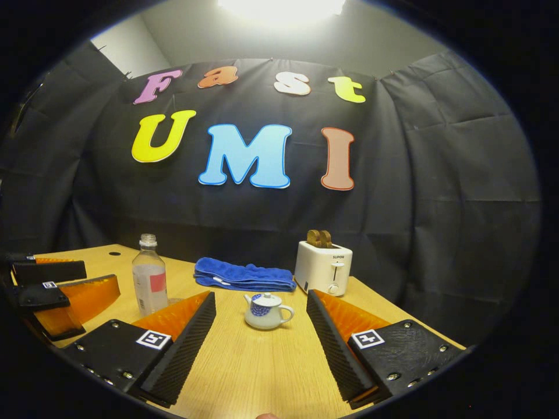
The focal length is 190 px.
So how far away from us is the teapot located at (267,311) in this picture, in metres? roughly 0.304m
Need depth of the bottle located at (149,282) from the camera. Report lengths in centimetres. roughly 21.8cm
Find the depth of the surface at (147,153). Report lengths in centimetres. roughly 62.9cm
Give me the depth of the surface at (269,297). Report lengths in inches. roughly 12.9in
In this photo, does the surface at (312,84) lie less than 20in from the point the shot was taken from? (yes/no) no
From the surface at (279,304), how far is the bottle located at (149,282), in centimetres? roughly 23.9cm
